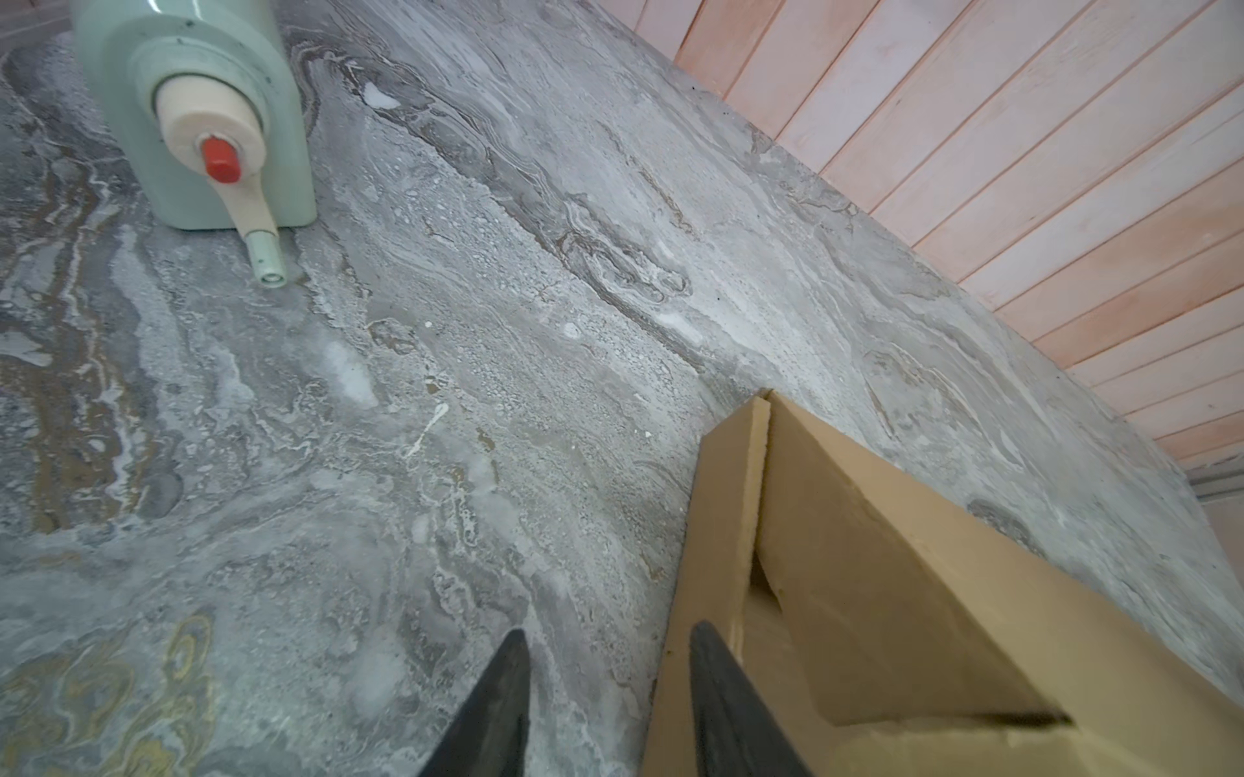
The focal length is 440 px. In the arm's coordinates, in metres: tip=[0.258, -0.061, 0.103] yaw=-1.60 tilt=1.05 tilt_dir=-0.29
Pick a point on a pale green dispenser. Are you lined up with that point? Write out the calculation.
Pale green dispenser: at (183, 63)
Going straight down, the gripper lands at: (503, 663)
Gap right in the image ~ -0.132 m
Gap up in the image ~ 0.147 m
Image right, in the arm's axes = (cos(yaw), sin(yaw)) = (cos(-1.60), sin(-1.60)) = (-0.029, -1.000)
Image up, in the arm's axes = (-sin(yaw), cos(yaw)) = (1.000, -0.029)
Move = gap right * image right + gap up * image up = -0.132 * (-0.029, -1.000) + 0.147 * (1.000, -0.029) = (0.151, 0.128) m
New position = tip + move = (0.258, -0.061) + (0.151, 0.128) = (0.409, 0.067) m
Distance to move = sqrt(0.151**2 + 0.128**2) = 0.198 m
Lined up (within 0.02 m)? 0.198 >= 0.02, so no
